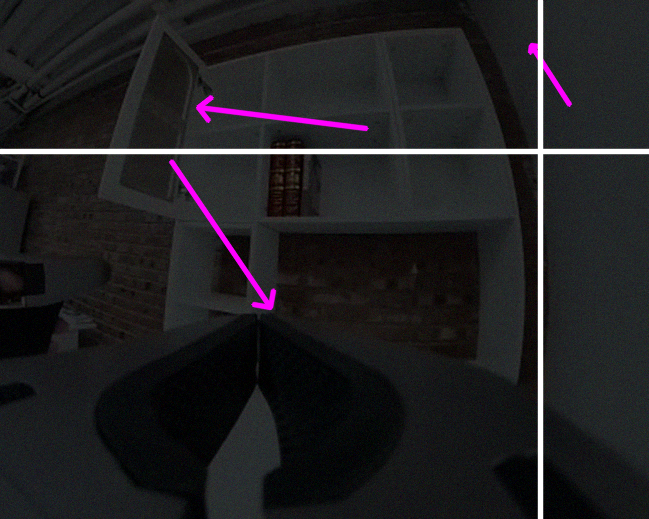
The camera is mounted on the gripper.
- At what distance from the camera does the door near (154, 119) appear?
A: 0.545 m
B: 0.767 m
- A
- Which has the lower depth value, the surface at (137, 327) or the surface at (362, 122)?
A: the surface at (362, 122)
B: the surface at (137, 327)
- A
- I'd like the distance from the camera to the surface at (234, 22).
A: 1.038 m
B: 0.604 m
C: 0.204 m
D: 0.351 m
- A
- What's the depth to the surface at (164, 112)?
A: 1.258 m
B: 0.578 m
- B
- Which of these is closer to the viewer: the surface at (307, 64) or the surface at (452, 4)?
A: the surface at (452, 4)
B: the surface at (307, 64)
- B
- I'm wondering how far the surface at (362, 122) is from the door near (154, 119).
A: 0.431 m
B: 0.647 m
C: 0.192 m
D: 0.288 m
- B
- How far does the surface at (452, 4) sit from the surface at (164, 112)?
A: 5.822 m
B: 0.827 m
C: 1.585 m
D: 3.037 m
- C
